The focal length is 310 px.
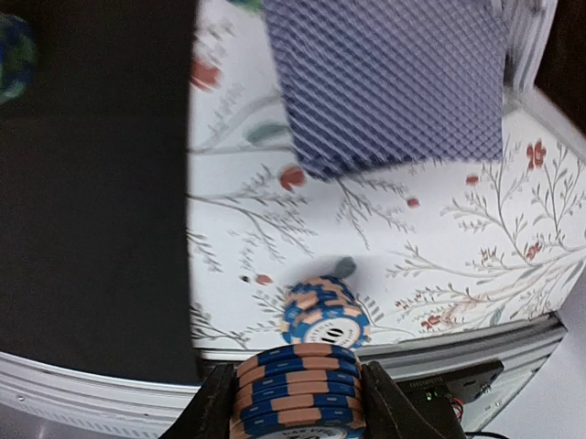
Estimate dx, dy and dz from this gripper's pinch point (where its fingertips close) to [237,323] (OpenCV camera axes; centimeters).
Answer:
(-3.4, 0.9, 7.8)

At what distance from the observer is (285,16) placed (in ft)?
0.27

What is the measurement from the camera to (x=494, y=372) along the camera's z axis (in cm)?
25.2

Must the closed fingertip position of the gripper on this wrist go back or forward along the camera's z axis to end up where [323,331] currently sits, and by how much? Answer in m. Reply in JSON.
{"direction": "forward", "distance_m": 0.050}

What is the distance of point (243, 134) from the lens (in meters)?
0.12

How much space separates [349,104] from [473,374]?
289 mm

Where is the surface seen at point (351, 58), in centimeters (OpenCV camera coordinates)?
(1.8, -5.0, 8.9)

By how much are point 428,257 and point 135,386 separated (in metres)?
0.23

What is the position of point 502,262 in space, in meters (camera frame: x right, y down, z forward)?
(0.141, 0.031, 0.178)

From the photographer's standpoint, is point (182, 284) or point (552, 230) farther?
point (552, 230)

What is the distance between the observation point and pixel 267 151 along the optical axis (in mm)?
126

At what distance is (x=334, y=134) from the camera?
0.10 metres

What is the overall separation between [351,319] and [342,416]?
0.08 m

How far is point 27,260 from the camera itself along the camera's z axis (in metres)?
0.13

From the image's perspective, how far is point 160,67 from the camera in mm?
103

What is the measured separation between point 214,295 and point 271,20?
0.13 metres

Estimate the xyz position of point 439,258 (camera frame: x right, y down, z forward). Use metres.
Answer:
(0.084, 0.024, 0.167)

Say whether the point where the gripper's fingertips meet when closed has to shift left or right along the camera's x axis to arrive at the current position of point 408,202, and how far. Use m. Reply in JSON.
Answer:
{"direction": "right", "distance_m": 0.055}

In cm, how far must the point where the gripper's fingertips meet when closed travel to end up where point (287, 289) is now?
7.2

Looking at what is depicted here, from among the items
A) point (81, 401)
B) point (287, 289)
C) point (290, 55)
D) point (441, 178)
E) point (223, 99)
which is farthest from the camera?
point (81, 401)

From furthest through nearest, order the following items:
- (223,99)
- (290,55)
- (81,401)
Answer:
(81,401) → (223,99) → (290,55)

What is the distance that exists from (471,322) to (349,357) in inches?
6.97

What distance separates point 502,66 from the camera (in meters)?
0.09

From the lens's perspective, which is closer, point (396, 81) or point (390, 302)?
point (396, 81)

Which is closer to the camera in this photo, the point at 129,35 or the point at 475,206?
the point at 129,35

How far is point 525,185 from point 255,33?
0.547 ft

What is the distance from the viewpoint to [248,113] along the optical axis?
0.12 m
